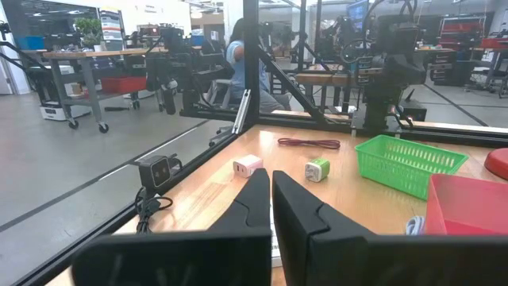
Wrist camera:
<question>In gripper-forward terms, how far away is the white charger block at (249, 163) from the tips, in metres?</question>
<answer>0.352 metres</answer>
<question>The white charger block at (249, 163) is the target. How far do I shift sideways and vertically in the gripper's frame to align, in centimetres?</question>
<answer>1.9 centimetres to the left; 15.4 centimetres down</answer>
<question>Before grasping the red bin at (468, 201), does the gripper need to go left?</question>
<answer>no</answer>
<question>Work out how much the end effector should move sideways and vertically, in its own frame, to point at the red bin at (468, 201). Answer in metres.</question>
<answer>0.280 metres to the right; 0.140 metres down</answer>
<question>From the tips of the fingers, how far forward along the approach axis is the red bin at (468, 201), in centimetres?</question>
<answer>20.0 centimetres</answer>
